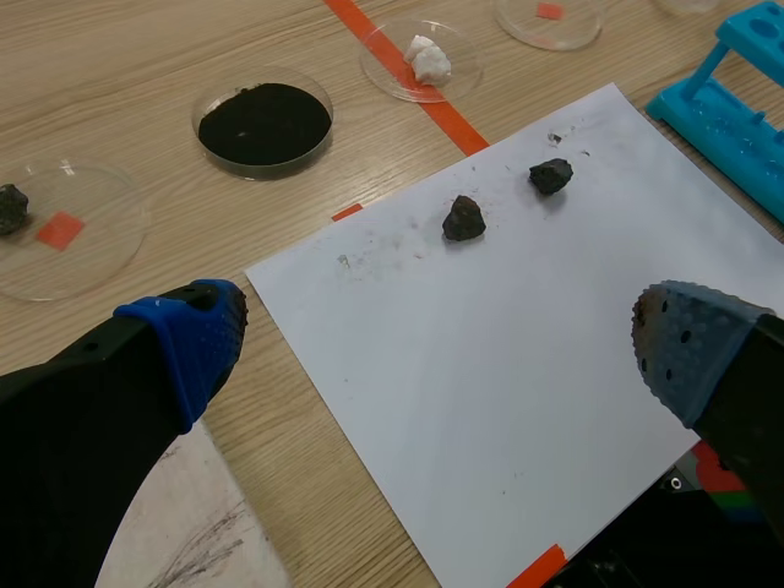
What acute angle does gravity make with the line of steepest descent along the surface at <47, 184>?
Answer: 90 degrees
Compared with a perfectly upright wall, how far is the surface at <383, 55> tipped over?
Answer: 89 degrees
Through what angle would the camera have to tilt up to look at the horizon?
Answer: 62 degrees
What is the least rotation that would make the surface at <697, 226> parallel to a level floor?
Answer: 0 degrees
